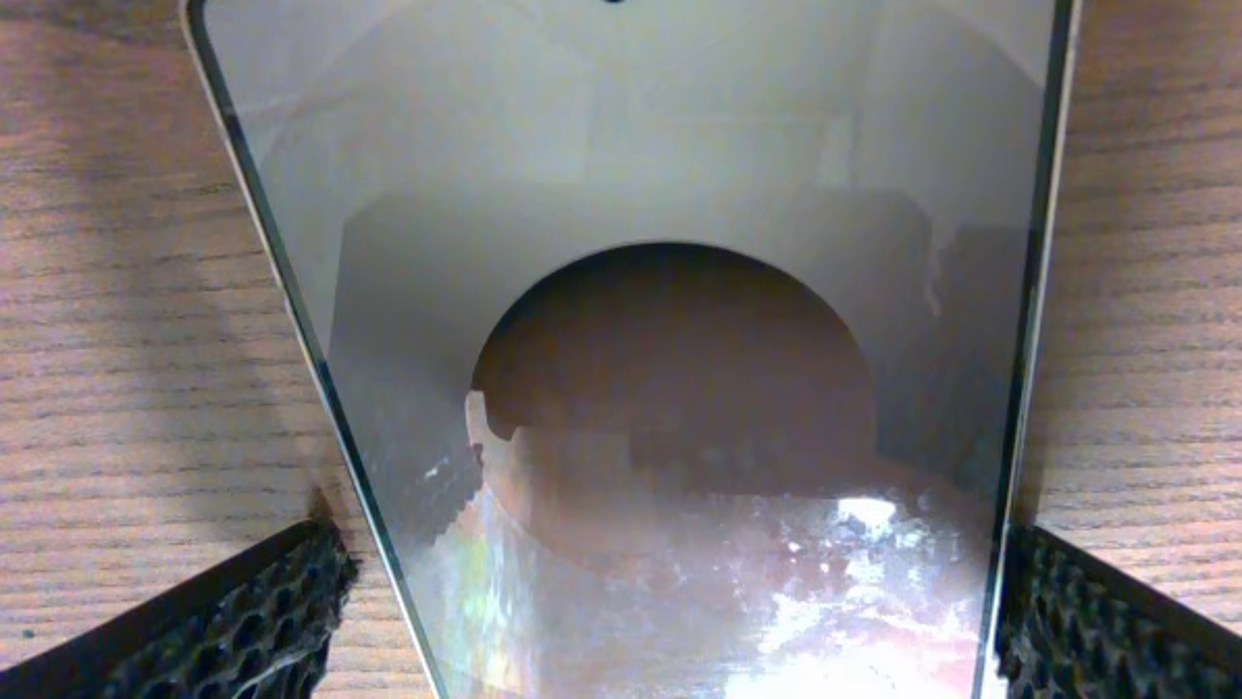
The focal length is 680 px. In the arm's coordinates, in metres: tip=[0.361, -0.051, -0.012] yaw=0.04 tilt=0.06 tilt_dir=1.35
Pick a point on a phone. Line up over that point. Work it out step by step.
Phone: at (650, 179)
Going straight down, the gripper lands at: (664, 564)
Error right in the image ≈ -0.002 m
Error up in the image ≈ 0.056 m
Image right, in the arm's axes = (cos(yaw), sin(yaw)) = (cos(0.04), sin(0.04)) = (0.999, 0.040)
Image up, in the arm's axes = (-sin(yaw), cos(yaw)) = (-0.040, 0.999)
Move = error right * image right + error up * image up = -0.002 * (0.999, 0.040) + 0.056 * (-0.040, 0.999) = (-0.004, 0.056) m
Goal = tip + move = (0.361, -0.051) + (-0.004, 0.056) = (0.357, 0.005) m
Length of the move = sqrt((-0.004)^2 + 0.056^2) = 0.056 m
Lined up already (within 0.02 m)? 0.056 >= 0.02, so no
